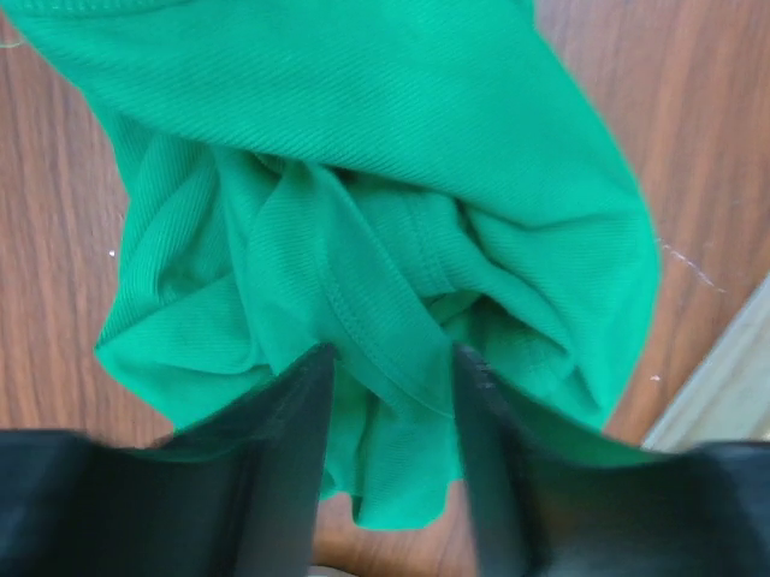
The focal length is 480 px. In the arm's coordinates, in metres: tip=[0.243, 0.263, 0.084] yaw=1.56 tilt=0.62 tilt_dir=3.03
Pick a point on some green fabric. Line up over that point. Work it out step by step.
Green fabric: pixel (373, 313)
Where the gripper would land: (389, 348)
Offset right in the picture ≈ -0.005 m
Offset up in the picture ≈ 0.012 m
Picture right, in the arm's axes = (cos(yaw), sin(yaw)) = (cos(1.56), sin(1.56)) = (0.011, 1.000)
Picture up, in the arm's axes = (-sin(yaw), cos(yaw)) = (-1.000, 0.011)
Move = offset right × picture right + offset up × picture up = -0.005 × (0.011, 1.000) + 0.012 × (-1.000, 0.011) = (-0.012, -0.005) m
Goal = tip + move = (0.243, 0.263) + (-0.012, -0.005) = (0.231, 0.258) m
Distance to move = √((-0.012)² + (-0.005)²) = 0.013 m
Lined up before the move (within 0.02 m)? 0.013 < 0.02, so yes
